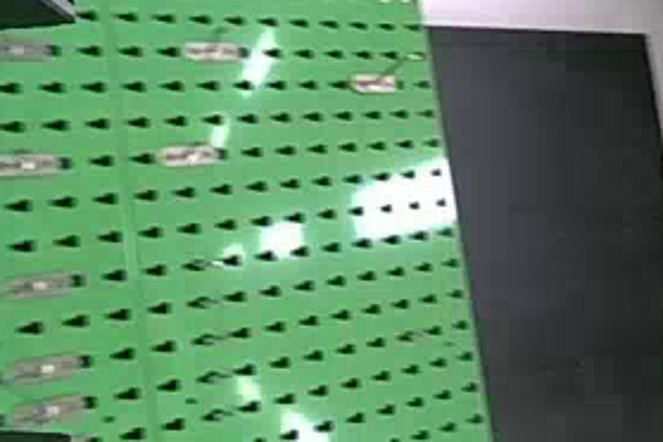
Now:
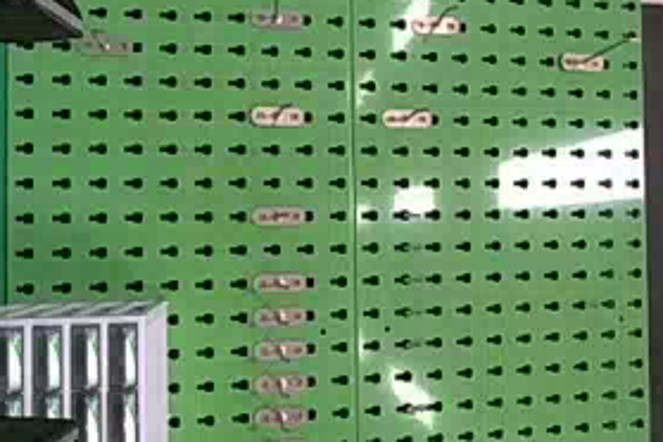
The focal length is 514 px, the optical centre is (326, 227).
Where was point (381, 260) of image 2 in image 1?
[174, 321]
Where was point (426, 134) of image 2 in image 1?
[213, 171]
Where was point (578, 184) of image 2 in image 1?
[387, 209]
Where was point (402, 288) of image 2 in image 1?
[204, 350]
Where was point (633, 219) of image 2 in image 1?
[447, 239]
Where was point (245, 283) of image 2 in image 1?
out of view
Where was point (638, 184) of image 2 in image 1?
[446, 203]
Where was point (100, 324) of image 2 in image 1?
out of view
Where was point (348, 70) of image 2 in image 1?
[111, 105]
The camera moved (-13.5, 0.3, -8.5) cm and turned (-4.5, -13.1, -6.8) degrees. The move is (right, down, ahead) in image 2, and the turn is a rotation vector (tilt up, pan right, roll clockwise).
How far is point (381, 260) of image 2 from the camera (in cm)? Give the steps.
Match in image 1: (174, 321)
Lens distortion: small
Without the rotation = (174, 321) rotated by (4.5, 13.1, 6.8) degrees = (289, 266)
Shift in x = 289 - 381 = -92 px
Pixels from centre = 289 - 326 = -37 px
Depth = (focal length * move right - pixels from centre * move ahead) / shift = (514 * (-13.5) - (-37) * (-8.5)) / (-92) = (-6939 - 314.5) / (-92) = -7253.5 / (-92) = 78.8 cm
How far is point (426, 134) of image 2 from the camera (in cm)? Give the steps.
Match in image 1: (213, 171)
Lens distortion: small
Without the rotation = (213, 171) rotated by (4.5, 13.1, 6.8) degrees = (341, 125)
Shift in x = 341 - 426 = -85 px
Pixels from centre = 341 - 326 = 15 px
Depth = (focal length * move right - pixels from centre * move ahead) / shift = (514 * (-13.5) - 15 * (-8.5)) / (-85) = (-6939 - (-127.5)) / (-85) = -6811.5 / (-85) = 80.1 cm
